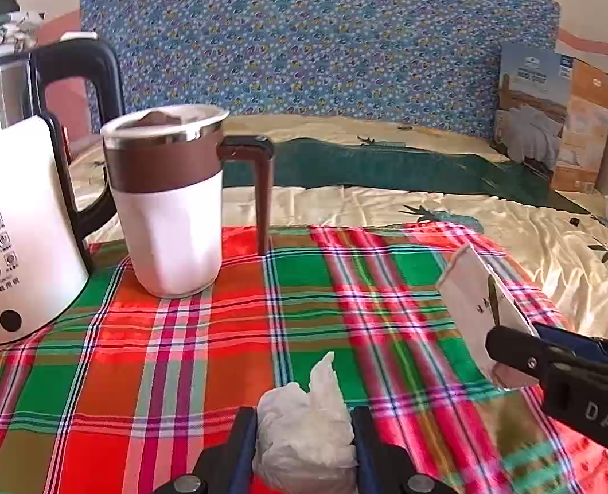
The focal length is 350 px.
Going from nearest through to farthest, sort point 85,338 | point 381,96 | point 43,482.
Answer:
1. point 43,482
2. point 85,338
3. point 381,96

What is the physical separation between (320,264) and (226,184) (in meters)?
0.456

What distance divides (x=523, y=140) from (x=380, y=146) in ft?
1.988

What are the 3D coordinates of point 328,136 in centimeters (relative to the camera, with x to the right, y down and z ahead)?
(8.0, -36.8, 112.9)

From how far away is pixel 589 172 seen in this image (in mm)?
1013

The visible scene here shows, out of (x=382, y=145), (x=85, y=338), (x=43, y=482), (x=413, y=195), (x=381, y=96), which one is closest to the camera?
(x=43, y=482)

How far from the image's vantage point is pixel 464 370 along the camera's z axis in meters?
0.206

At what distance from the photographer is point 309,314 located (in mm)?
248

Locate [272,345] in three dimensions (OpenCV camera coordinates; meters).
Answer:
(-0.020, 0.063, 0.220)

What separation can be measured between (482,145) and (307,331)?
1.380m

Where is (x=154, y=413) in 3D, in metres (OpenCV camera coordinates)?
(-0.085, 0.090, 0.169)

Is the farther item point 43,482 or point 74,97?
point 74,97

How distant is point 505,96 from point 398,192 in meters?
0.924

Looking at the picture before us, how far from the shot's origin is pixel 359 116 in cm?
131.8

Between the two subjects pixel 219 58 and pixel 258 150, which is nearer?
pixel 258 150

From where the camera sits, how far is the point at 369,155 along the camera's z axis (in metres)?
0.973

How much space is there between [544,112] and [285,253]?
1.214 metres

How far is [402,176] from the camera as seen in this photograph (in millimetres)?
836

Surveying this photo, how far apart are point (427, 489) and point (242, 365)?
158mm

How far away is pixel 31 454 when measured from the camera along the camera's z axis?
0.130 m

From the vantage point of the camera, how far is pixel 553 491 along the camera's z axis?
4.88 inches

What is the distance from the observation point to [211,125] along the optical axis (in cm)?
21.8

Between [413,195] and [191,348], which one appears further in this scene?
[413,195]
